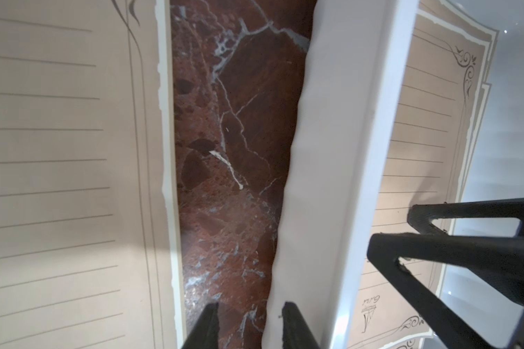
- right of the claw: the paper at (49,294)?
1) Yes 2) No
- 2
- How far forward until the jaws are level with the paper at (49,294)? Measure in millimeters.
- 9 mm
